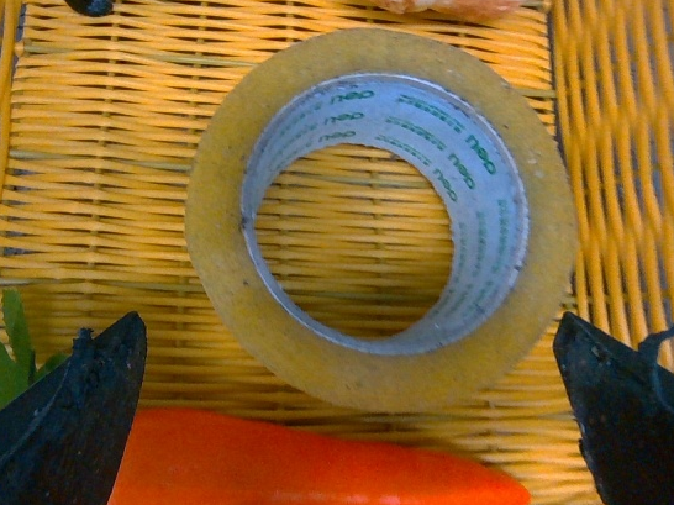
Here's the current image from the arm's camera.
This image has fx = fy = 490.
[request] The basket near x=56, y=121 is the target. How far do I shift sideways and vertically to align (centimeters)? A rough figure will do.
[reply] Left: 10 cm and up: 1 cm
[request] how far is the basket in front of gripper along the direction its pointing
I need it in centimeters. A rough figure will do.
[reply] About 10 cm
[request] what depth is the tape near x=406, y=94 at
I need it in centimeters. A rough figure will do.
[reply] About 15 cm
[request] In this picture, the tape is left of the gripper or right?
[reply] Right
